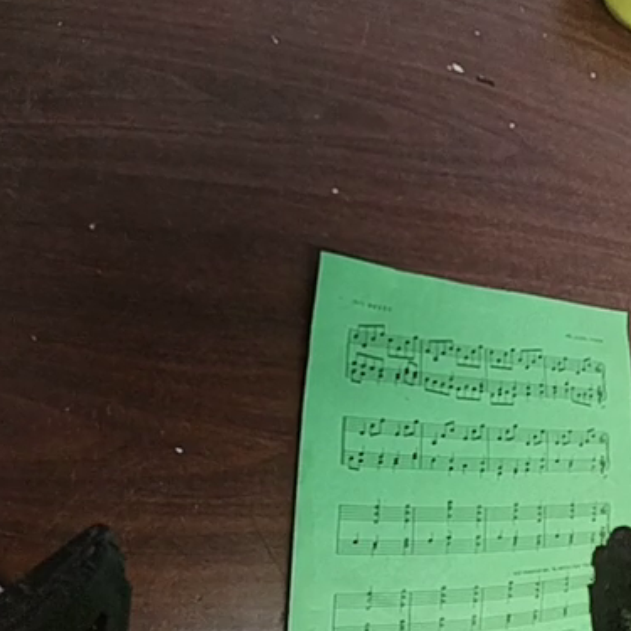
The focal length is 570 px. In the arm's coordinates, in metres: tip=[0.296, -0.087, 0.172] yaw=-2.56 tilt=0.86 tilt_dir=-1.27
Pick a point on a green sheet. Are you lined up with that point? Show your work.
Green sheet: at (468, 443)
Where the gripper would land if it went straight down: (245, 523)
Gap right in the picture ≈ 0.113 m
Gap up in the picture ≈ 0.041 m
Picture right, in the arm's axes = (cos(yaw), sin(yaw)) = (cos(-2.56), sin(-2.56)) = (-0.836, -0.549)
Picture up, in the arm's axes = (-sin(yaw), cos(yaw)) = (0.549, -0.836)
Move = gap right × picture right + gap up × picture up = 0.113 × (-0.836, -0.549) + 0.041 × (0.549, -0.836) = (-0.072, -0.096) m
Target = tip + move = (0.296, -0.087) + (-0.072, -0.096) = (0.224, -0.183) m
Distance to move = √((-0.072)² + (-0.096)²) = 0.120 m
Lined up (within 0.02 m)? 0.120 ≥ 0.02, so no
